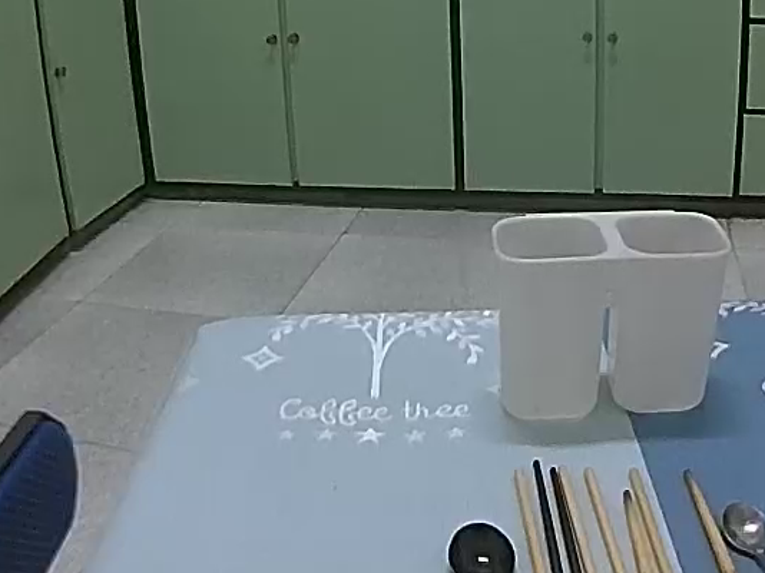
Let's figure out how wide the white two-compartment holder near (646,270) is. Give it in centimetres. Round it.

Roughly 14 cm.

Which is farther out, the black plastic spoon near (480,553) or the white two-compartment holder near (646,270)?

The white two-compartment holder.

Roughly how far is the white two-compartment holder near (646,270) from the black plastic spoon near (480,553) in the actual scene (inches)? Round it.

Roughly 8 in.

